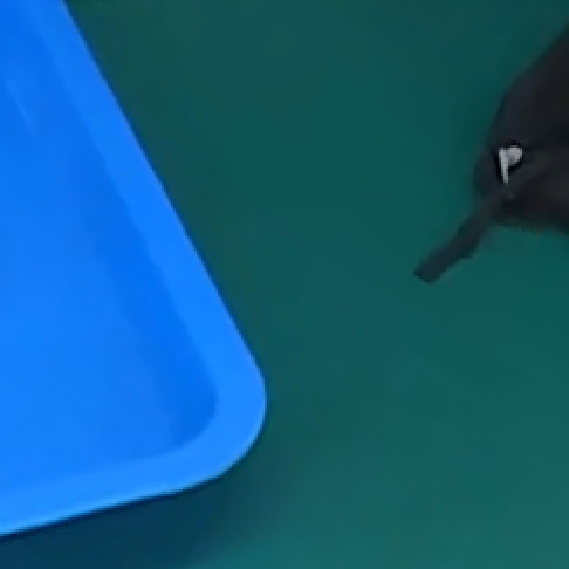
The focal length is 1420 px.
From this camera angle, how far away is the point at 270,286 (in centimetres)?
65.7

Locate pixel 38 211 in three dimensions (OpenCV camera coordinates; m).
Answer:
(-0.088, -0.026, 0.524)

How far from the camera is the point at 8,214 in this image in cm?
53.1

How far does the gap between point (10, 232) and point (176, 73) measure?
20.2 centimetres

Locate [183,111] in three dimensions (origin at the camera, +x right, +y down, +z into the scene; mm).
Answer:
(-48, -83, 705)

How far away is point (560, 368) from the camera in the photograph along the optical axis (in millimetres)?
569

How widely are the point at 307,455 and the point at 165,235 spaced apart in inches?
8.04

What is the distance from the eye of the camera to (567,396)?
22.72 inches

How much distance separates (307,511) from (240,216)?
0.465 ft

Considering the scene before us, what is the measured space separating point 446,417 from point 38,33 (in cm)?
22.7

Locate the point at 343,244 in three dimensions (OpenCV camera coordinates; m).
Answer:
(0.026, -0.017, 0.636)

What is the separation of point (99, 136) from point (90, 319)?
0.067 meters

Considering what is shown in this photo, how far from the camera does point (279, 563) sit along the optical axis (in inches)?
26.24

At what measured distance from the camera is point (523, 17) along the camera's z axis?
2.181 feet

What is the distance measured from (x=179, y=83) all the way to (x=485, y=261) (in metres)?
0.217

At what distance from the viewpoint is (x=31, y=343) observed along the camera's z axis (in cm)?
49.7

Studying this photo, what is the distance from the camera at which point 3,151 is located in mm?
552

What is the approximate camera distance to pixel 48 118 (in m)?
0.547
